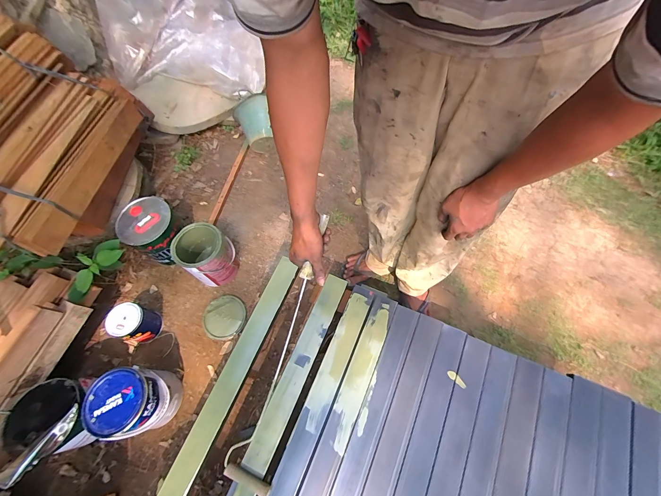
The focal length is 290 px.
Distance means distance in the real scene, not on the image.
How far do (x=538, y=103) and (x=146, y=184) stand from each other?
1.342m

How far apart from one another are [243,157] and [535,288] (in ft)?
4.229

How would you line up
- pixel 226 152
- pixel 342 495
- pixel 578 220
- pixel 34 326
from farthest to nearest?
pixel 226 152
pixel 578 220
pixel 34 326
pixel 342 495

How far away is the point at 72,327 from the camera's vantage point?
878 millimetres

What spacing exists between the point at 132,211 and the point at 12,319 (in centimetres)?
47.1

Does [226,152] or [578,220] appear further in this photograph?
[226,152]

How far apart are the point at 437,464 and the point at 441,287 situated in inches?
21.52

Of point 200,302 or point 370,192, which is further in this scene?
point 200,302

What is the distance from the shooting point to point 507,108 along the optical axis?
1.450 ft

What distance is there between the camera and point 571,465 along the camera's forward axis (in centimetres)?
58.7

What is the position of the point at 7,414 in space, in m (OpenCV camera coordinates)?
(-0.835, 0.431, 0.741)

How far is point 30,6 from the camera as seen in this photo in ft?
3.737

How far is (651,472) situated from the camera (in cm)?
57.2

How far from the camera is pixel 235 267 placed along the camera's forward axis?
1.078 meters

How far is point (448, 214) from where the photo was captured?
1.905 ft

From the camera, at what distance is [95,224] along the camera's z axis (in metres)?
0.997

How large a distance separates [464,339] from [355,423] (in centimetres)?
32.1

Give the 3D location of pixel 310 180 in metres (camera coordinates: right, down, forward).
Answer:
(-0.032, -0.111, 0.472)

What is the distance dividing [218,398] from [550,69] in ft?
2.828

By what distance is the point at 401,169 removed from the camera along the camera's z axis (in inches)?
24.66

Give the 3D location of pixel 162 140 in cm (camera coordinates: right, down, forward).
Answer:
(-77.0, -49.3, 131.7)

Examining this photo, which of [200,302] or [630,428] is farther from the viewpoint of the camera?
[200,302]

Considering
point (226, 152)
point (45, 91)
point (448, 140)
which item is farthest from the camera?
point (226, 152)
